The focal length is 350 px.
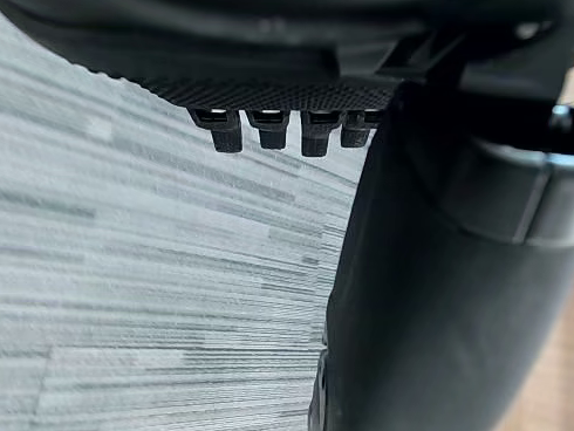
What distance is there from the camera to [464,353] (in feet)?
0.174

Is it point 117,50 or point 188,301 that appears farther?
point 188,301

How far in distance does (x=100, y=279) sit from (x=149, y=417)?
0.241 metres

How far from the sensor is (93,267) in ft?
1.763

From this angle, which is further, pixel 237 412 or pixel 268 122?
pixel 237 412

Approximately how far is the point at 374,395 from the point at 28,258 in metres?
0.565

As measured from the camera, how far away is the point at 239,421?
0.685 meters

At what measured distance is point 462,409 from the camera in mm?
58

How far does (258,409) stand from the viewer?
710mm

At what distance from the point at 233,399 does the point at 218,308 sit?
17.9 cm

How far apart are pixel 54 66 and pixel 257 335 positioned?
1.874 feet

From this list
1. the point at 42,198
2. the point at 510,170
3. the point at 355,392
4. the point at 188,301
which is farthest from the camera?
the point at 188,301

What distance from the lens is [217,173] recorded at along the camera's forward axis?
667 mm

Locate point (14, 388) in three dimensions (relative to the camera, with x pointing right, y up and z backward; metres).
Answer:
(-0.359, -0.228, -0.476)

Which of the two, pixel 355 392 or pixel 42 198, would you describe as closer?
pixel 355 392

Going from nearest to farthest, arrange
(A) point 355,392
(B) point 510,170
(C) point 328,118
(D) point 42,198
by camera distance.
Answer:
(B) point 510,170 < (A) point 355,392 < (C) point 328,118 < (D) point 42,198

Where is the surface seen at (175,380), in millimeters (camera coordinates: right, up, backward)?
(-190, -279, -611)

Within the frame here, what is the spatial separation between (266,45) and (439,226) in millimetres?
35

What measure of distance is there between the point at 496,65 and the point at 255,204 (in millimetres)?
680

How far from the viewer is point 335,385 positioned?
7.1 cm

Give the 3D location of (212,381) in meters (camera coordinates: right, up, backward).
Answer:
(-0.135, -0.302, -0.653)

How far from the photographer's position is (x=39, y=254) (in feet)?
1.634

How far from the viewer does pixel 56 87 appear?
0.515 metres
